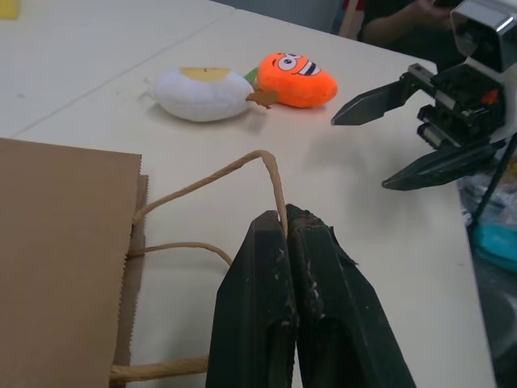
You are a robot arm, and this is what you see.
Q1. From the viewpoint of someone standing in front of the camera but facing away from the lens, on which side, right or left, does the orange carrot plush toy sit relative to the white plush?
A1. right

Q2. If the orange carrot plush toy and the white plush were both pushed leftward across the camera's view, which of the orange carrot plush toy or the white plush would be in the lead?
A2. the white plush

